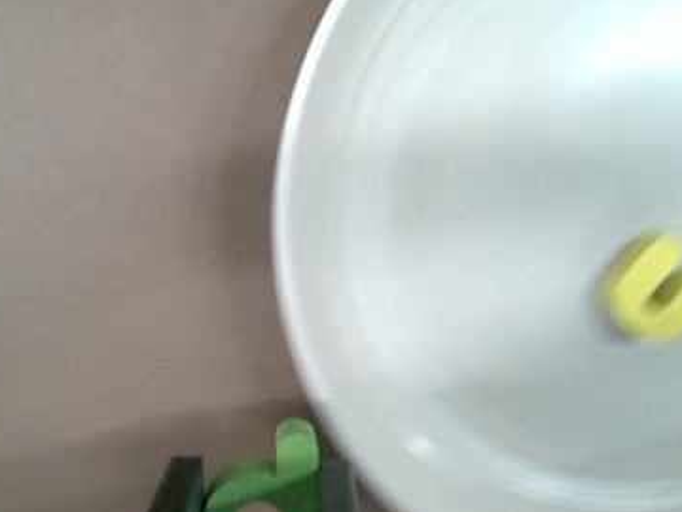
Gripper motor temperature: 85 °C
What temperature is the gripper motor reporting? The gripper motor is reporting 85 °C.
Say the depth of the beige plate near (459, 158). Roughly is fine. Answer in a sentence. The distance between the lens and the beige plate near (459, 158) is 19 centimeters.
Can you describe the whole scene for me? A round white dish sits on a plain brownish surface, with a yellow piece inside it that is partly cut off by the edge of the view. At the bottom, a green object with a rounded knob sticking up is held between two dark gripper fingers. The picture is somewhat blurry.
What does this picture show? It shows a gripper holding a green object beside a white dish that has a yellow piece in it.
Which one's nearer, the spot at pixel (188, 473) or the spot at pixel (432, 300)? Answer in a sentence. Of the spot at pixel (432, 300) and the spot at pixel (188, 473), the one nearer the lens is the spot at pixel (188, 473).
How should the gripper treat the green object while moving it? Keep a gentle, steady grip.
